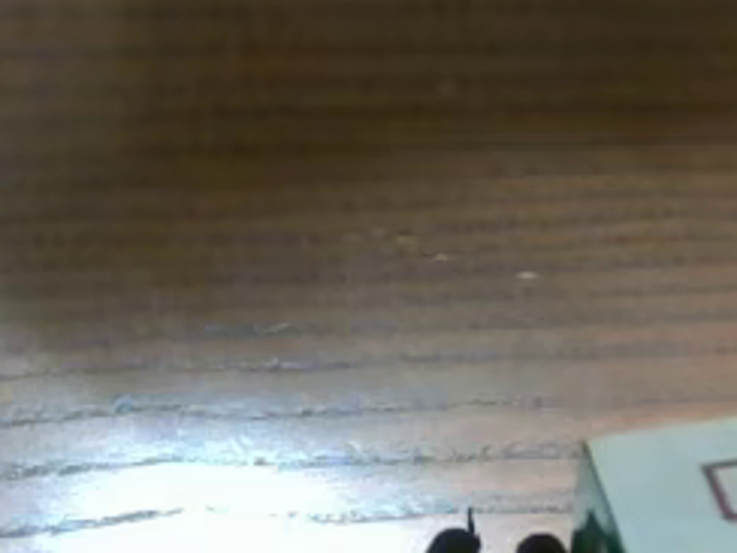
dist the spot at (34, 89) to the spot at (258, 527), in millimetres?
71 millimetres.
Depth estimate for the spot at (218, 83), please. I need it in millimetres.
142 millimetres.
How far would I have to move to get from the spot at (527, 64) to the spot at (218, 83) in a straight line, in millimetres?
45 millimetres.
Quick sanity check: the spot at (55, 140) more than 110 millimetres out from the camera? (yes/no)
Yes.
Report the depth value at the spot at (258, 527). I need it in millimetres.
152 millimetres.
What distance separates the spot at (55, 140) from the spot at (149, 442), in millimetres?
45 millimetres.
please estimate depth for the spot at (527, 64)
I need it in millimetres.
146 millimetres.
